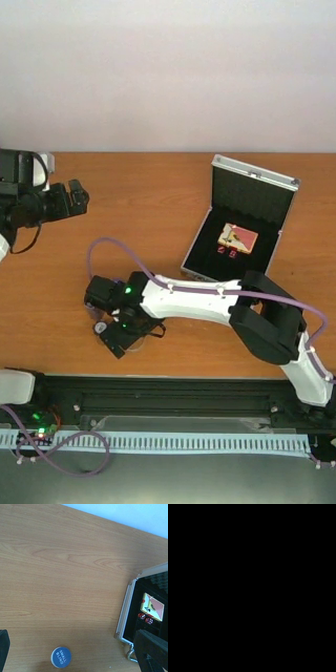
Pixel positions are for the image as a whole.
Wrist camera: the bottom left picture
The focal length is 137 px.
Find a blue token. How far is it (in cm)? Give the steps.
Location: (61, 657)
Endpoints: (50, 657), (71, 657)
Apparent size = 71 - 50 = 21 px
True size ≈ 5.1 cm
Depth = focal length × true size / apparent size = 137 × 5.1 / 21 = 33.3 cm
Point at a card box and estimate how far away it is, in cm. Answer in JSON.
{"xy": [152, 606], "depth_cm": 46.1}
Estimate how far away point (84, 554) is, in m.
0.45
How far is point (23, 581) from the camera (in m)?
0.35
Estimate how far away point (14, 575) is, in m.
0.35
